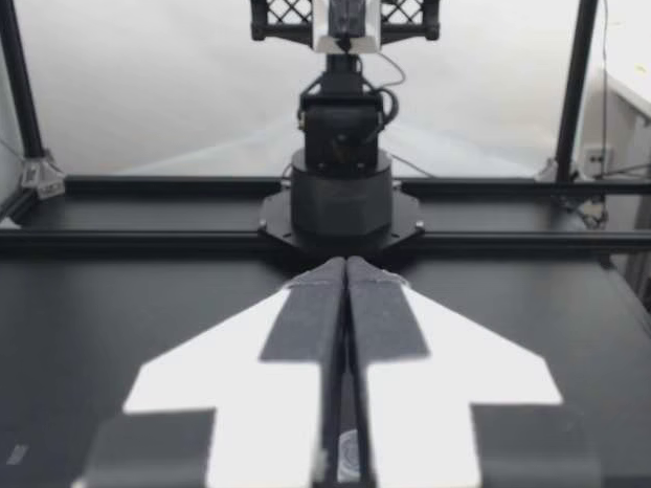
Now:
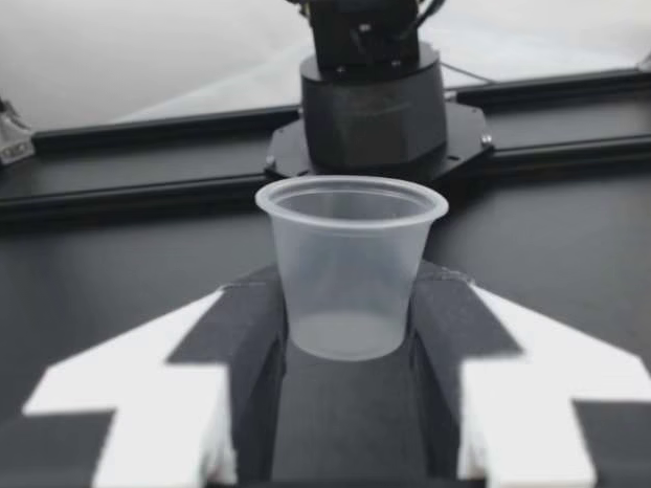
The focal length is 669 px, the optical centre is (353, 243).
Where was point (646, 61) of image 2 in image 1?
[540, 174]
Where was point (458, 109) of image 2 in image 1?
[402, 197]
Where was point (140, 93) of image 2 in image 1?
[147, 149]
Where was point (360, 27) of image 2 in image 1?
[338, 137]
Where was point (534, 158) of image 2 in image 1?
[451, 241]
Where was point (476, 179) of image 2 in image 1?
[410, 251]
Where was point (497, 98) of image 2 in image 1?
[431, 190]
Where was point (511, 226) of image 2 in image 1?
[430, 288]
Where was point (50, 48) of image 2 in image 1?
[80, 107]
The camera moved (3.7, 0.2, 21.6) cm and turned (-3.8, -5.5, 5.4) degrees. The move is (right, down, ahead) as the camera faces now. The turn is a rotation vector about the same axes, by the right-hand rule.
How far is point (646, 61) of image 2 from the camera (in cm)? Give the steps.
Same point in image 1: (540, 174)
Lens distortion: small
With the camera's turn undone = (540, 174) rotated by (3.8, 5.5, -5.4) degrees = (604, 105)
Shift in y = 105 − 61 = 44 px
Pixels from centre = 105 − 243 = -138 px
Depth = (focal length × move down − pixels from centre × move ahead) / shift = (669 × 0.2 − (-138) × 21.6) / 44 = (133.8 − (-2980.8)) / 44 = 3114.6 / 44 = 70.8 cm
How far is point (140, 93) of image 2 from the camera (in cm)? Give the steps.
Same point in image 1: (147, 149)
Lens distortion: small
With the camera's turn undone = (147, 149) rotated by (3.8, 5.5, -5.4) degrees = (204, 123)
Shift in x = 204 − 140 = 64 px
Pixels from centre = 204 − 353 = -149 px
Depth = (focal length × move right − pixels from centre × move ahead) / shift = (669 × 3.7 − (-149) × 21.6) / 64 = (2475.3 − (-3218.4)) / 64 = 5693.7 / 64 = 89.0 cm
